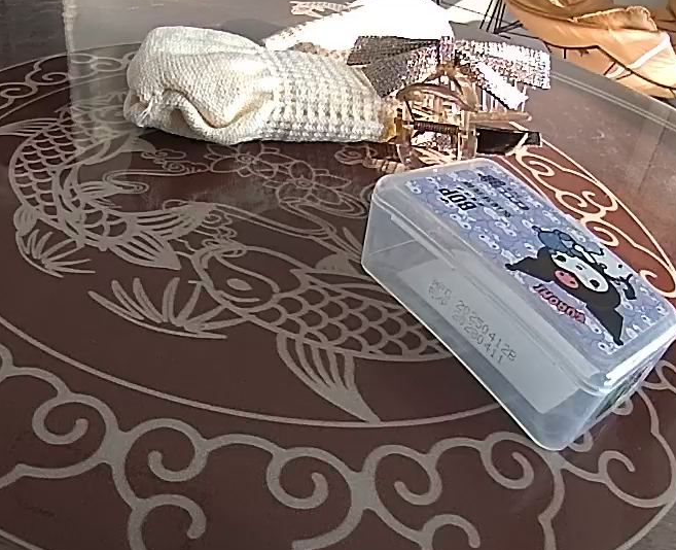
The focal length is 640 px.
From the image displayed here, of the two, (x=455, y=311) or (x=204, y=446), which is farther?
(x=455, y=311)

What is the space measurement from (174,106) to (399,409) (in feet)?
0.485

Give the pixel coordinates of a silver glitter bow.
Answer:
(452, 62)

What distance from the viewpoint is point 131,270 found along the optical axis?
7.62 inches

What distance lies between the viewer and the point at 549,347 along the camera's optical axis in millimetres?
163

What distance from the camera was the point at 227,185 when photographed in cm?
24.3

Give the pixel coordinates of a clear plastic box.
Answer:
(524, 299)

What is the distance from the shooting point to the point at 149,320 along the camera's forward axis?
0.582ft

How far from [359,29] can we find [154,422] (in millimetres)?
255

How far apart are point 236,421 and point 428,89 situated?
17.8cm

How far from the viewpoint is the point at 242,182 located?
24.7 centimetres

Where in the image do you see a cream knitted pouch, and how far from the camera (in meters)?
(251,88), 0.249 meters

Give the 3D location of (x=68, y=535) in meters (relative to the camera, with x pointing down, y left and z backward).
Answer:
(0.056, 0.058, -0.121)

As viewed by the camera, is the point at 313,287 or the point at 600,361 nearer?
the point at 600,361

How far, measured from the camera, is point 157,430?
0.148m

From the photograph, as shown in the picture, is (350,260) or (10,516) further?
(350,260)

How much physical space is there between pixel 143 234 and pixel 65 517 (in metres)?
0.110

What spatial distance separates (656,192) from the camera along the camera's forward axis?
351 mm

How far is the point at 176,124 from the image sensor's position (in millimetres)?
250

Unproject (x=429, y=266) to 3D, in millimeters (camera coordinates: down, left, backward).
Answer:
(-3, -28, -191)

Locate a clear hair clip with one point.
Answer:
(441, 113)
